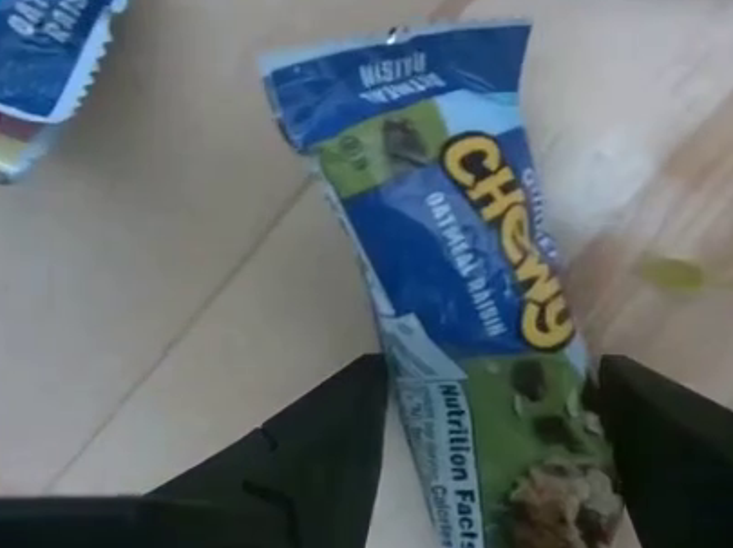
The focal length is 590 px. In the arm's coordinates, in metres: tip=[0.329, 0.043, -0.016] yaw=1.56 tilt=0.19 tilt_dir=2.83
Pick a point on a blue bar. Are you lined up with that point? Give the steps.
Blue bar: at (473, 310)
Where the gripper would land: (494, 375)
Gap right in the picture ~ -0.006 m
Gap up in the picture ~ 0.017 m
Picture right, in the arm's axes = (cos(yaw), sin(yaw)) = (cos(1.56), sin(1.56)) = (0.011, 1.000)
Picture up, in the arm's axes = (-sin(yaw), cos(yaw)) = (-1.000, 0.011)
Move = gap right * picture right + gap up * picture up = -0.006 * (0.011, 1.000) + 0.017 * (-1.000, 0.011) = (-0.017, -0.006) m
Goal = tip + move = (0.329, 0.043) + (-0.017, -0.006) = (0.312, 0.037) m
Length of the move = sqrt((-0.017)**2 + (-0.006)**2) = 0.018 m
Lined up (within 0.02 m)? 0.018 < 0.02, so yes
